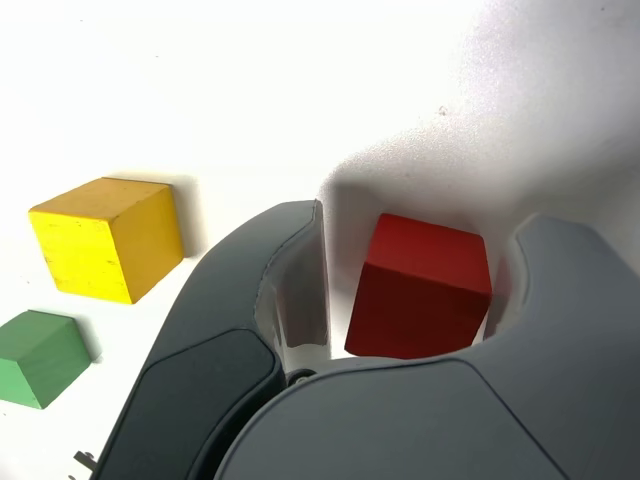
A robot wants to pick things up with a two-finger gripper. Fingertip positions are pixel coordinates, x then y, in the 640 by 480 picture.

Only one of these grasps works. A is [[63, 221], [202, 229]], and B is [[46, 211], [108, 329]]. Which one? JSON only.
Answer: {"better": "A", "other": "misses"}

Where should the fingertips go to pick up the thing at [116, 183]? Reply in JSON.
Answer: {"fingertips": [[62, 185], [182, 288]]}

